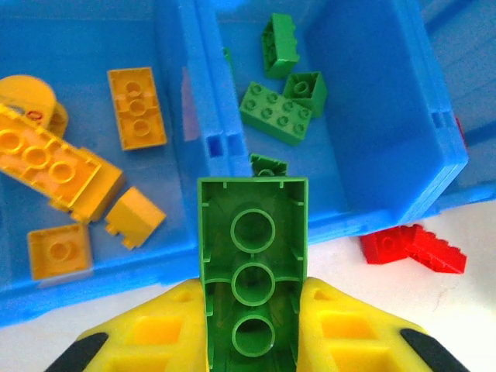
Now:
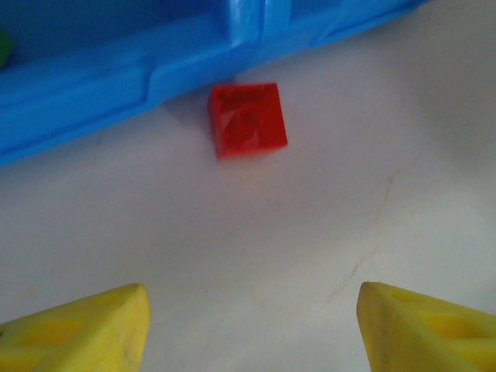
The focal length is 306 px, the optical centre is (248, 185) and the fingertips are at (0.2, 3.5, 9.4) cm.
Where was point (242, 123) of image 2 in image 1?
[385, 246]
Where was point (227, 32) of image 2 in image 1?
[397, 218]
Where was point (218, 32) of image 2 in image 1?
[390, 216]
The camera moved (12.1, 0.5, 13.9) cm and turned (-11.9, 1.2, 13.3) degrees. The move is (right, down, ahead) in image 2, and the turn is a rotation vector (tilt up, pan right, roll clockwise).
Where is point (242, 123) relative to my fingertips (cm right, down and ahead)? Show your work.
Same point in image 1: (385, 246)
Lens distortion: small
With the camera's turn undone = (385, 246) rotated by (11.9, -1.2, -13.3) degrees = (379, 150)
Disparity in x = 379 - 242 = 137 px
Pixels from centre = 379 - 248 = 131 px
Depth = (focal length * move right - pixels from centre * move ahead) / disparity = (306 * 12.1 - 131 * 13.9) / 137 = (3702.6 - 1820.9) / 137 = 1881.7 / 137 = 13.7 cm
Right of the camera = (x - centre x) * depth / focal length = (242 - 248) * 13.7 / 306 = -0.3 cm
Down from the camera = (y - centre y) * depth / focal length = (123 - 185) * 13.7 / 306 = -2.8 cm
Offset = (right, down, depth) - fingertips = (-0.3, -2.8, 13.7) - (0.2, 3.5, 9.4) = (-0.5, -6.3, 4.3) cm
Between the fingers? no
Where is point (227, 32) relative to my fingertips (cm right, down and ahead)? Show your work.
Same point in image 1: (397, 218)
Lens distortion: small
With the camera's turn undone = (397, 218) rotated by (11.9, -1.2, -13.3) degrees = (387, 120)
Disparity in x = 387 - 227 = 160 px
Pixels from centre = 387 - 248 = 139 px
Depth = (focal length * move right - pixels from centre * move ahead) / disparity = (306 * 12.1 - 139 * 13.9) / 160 = (3702.6 - 1932.1) / 160 = 1770.5 / 160 = 11.1 cm
Right of the camera = (x - centre x) * depth / focal length = (227 - 248) * 11.1 / 306 = -0.8 cm
Down from the camera = (y - centre y) * depth / focal length = (32 - 185) * 11.1 / 306 = -5.5 cm
Offset = (right, down, depth) - fingertips = (-0.8, -5.5, 11.1) - (0.2, 3.5, 9.4) = (-1.0, -9.0, 1.7) cm
Between the fingers? no
